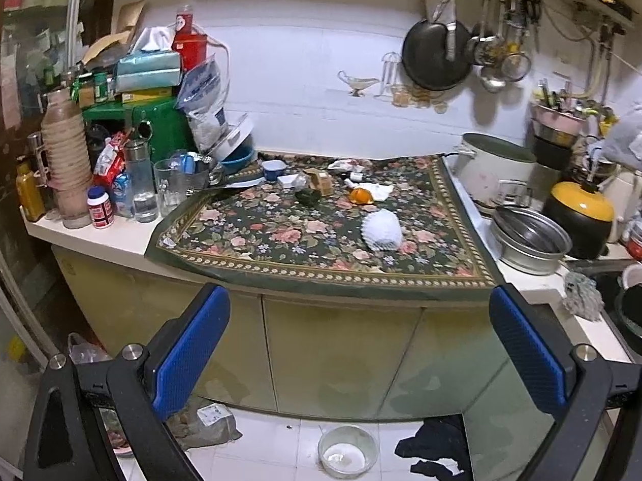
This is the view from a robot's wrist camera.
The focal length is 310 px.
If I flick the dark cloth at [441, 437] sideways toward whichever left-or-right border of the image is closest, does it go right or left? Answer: right
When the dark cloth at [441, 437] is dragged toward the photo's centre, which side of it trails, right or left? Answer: right
